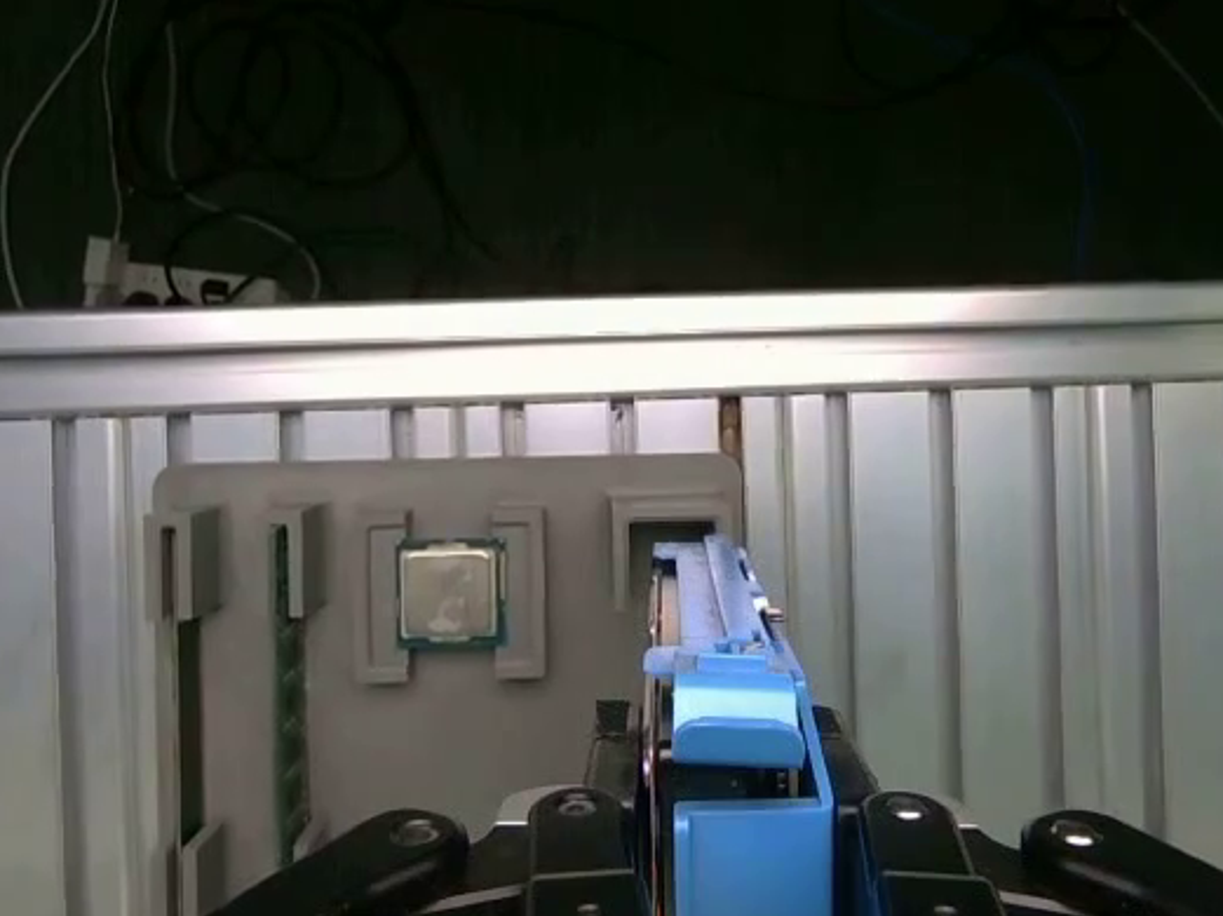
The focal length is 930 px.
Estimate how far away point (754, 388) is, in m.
0.35
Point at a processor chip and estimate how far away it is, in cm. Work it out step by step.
Position in the image: (449, 578)
Endpoints: (450, 541), (450, 644)
Apparent span = 644 − 541 = 103 px
Actual span ≈ 3.6 cm
Depth = focal length × actual span ÷ apparent span = 930 × 3.6 ÷ 103 = 32.5 cm
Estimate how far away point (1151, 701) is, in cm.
35.6
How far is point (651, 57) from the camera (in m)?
1.18
